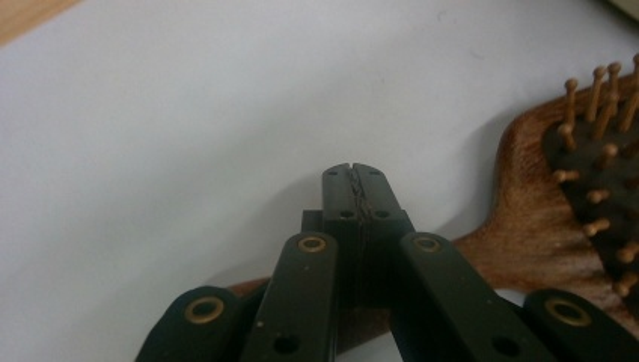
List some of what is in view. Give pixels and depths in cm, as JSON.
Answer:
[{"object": "brush", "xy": [543, 219], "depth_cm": 8.9}]

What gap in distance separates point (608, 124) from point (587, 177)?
1.7 cm

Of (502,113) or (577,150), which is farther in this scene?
(502,113)

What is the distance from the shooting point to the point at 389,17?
13.7 centimetres

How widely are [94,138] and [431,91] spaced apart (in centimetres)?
13.7

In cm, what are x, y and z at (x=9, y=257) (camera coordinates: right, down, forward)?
(-11.6, 2.8, 12.2)

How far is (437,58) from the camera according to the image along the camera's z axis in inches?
5.12

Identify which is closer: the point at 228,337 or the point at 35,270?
the point at 228,337

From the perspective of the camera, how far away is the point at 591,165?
8.9 cm

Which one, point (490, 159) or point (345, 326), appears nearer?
point (345, 326)

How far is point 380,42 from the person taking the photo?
0.440ft

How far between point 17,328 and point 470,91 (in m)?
0.186

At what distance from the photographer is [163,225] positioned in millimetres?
121

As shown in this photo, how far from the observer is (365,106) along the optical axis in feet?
0.417

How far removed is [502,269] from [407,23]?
0.102 m

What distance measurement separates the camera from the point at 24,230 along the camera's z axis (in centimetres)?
12.4

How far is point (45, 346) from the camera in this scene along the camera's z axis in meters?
0.112

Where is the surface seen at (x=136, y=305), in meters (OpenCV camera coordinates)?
(-0.064, 0.043, 0.114)
